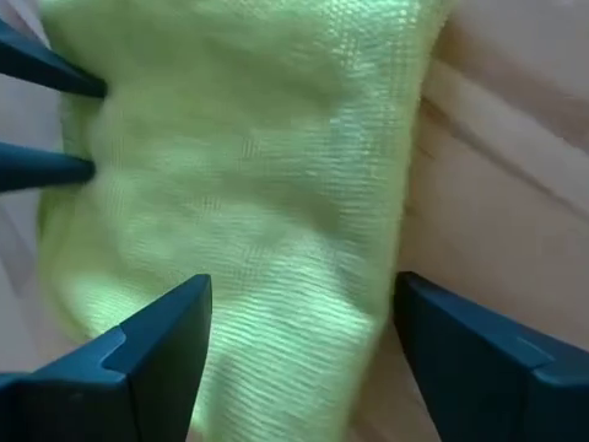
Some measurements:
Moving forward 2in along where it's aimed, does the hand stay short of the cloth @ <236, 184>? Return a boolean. False
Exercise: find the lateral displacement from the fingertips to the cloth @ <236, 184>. Left by 0.8in.
